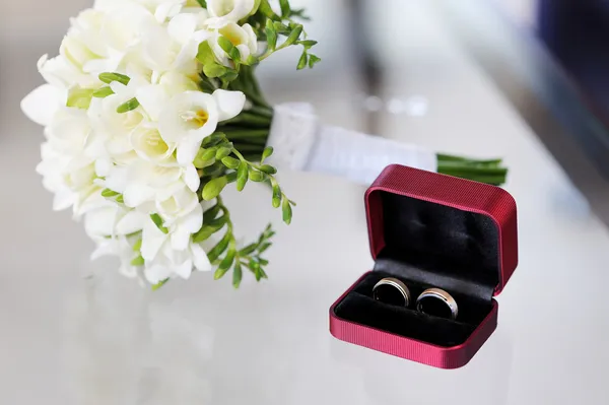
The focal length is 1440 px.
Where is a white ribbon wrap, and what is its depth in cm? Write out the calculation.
Location: (336, 148)
Endpoints: (271, 134), (435, 169)
Apparent span = sqrt((435 - 271)^2 + (169 - 134)^2) = 168 px
Physical span: about 10.2 cm
Distance from the camera = focal length * physical span / apparent span = 1440 * 10.2 / 168 = 87.4 cm
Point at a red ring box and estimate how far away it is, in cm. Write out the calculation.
Location: (429, 258)
Endpoints: (397, 355), (464, 181)
Apparent span = sqrt((464 - 397)^2 + (355 - 181)^2) = 186 px
Physical span: about 10.1 cm
Distance from the camera = focal length * physical span / apparent span = 1440 * 10.1 / 186 = 78.2 cm
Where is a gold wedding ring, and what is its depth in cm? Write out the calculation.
Location: (392, 292)
Endpoints: (374, 287), (410, 297)
Apparent span = sqrt((410 - 374)^2 + (297 - 287)^2) = 37 px
Physical span: about 2.1 cm
Distance from the camera = focal length * physical span / apparent span = 1440 * 2.1 / 37 = 81.7 cm
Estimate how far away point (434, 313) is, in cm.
78.1
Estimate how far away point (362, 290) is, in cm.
79.6
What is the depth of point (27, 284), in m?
0.865
